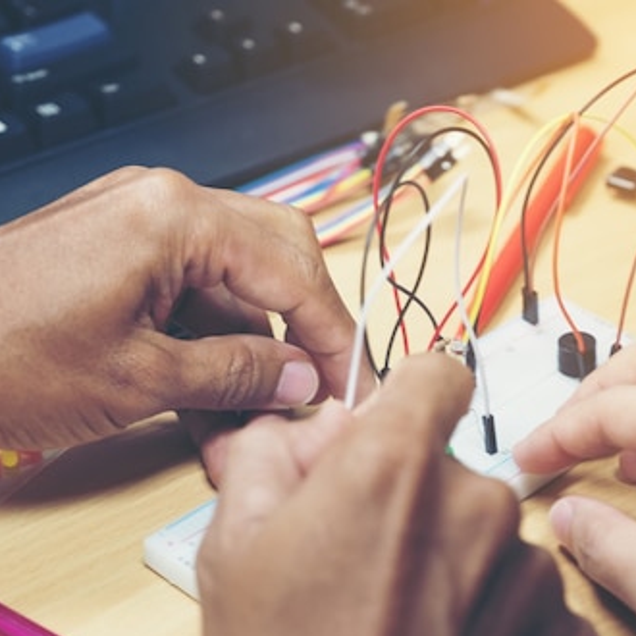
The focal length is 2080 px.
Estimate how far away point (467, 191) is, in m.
0.694
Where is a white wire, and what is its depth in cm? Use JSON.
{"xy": [467, 318], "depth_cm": 60.2}
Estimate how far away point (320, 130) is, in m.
0.702
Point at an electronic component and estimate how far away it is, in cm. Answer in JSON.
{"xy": [469, 442], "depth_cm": 60.0}
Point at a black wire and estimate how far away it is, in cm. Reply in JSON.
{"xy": [386, 212], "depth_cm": 64.8}
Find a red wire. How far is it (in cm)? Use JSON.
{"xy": [380, 182], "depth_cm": 69.2}
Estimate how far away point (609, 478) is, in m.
0.592
